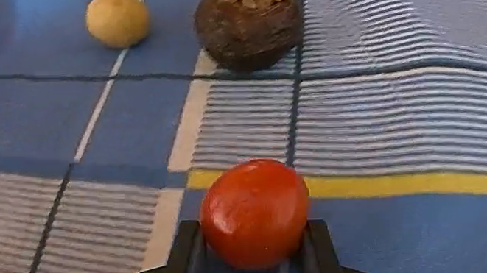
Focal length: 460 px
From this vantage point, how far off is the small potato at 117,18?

18.4 centimetres from the camera.

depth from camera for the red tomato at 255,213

11.0 centimetres or so.

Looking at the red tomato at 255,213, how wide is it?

About 2.8 centimetres, judging by the image.

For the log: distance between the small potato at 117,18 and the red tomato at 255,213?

Roughly 11.4 centimetres in a straight line.

